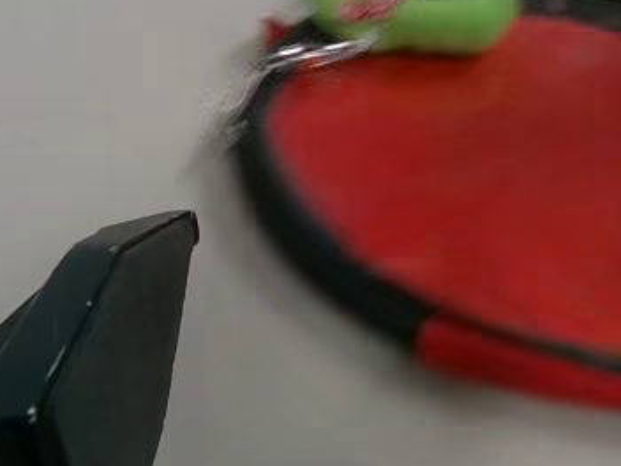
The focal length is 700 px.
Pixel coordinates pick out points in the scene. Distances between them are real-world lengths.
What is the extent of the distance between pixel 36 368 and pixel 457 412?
0.109 meters

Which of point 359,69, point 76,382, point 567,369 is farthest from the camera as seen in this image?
point 359,69

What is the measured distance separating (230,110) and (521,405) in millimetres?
125

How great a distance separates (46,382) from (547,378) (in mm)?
117

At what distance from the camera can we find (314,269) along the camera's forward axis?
0.183m

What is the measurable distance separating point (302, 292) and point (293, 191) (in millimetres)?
31

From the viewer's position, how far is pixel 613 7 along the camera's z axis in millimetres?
260

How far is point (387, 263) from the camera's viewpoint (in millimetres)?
175

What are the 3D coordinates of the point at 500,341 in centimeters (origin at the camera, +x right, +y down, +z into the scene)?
(4.3, 2.4, 15.6)

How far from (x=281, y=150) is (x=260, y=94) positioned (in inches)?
1.01

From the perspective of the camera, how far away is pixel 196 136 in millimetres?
224

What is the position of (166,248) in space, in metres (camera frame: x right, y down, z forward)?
(-0.019, 0.002, 0.094)

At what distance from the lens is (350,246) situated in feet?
0.590

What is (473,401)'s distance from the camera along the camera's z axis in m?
0.157

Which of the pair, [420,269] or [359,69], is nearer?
[420,269]

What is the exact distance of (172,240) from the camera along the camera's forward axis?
0.096 m

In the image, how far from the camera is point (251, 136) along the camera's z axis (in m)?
0.212

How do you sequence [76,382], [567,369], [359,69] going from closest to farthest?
[76,382] < [567,369] < [359,69]

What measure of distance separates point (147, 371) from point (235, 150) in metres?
0.138

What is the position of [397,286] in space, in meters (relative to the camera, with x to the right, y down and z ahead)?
(0.021, 0.013, 0.167)

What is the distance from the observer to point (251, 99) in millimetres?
220

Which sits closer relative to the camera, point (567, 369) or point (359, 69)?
point (567, 369)
